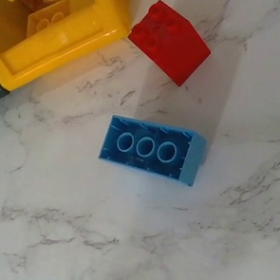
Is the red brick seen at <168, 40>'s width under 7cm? Yes.
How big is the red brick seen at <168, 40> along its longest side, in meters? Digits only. 0.048
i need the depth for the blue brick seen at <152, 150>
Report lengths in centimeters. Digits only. 23.2
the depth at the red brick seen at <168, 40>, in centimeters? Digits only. 22.5
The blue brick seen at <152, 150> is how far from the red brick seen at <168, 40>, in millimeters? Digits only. 67
